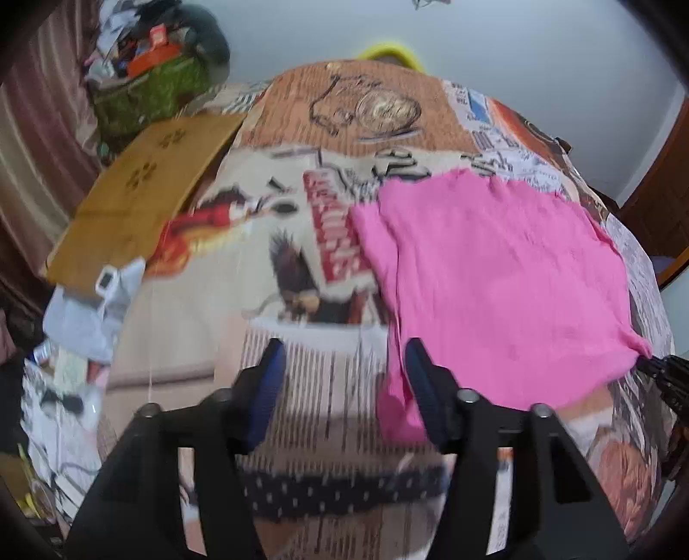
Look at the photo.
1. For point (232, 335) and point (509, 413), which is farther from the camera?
point (232, 335)
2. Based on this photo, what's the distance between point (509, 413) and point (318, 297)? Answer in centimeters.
approximately 16 centimetres
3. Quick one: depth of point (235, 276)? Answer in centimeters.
approximately 21 centimetres
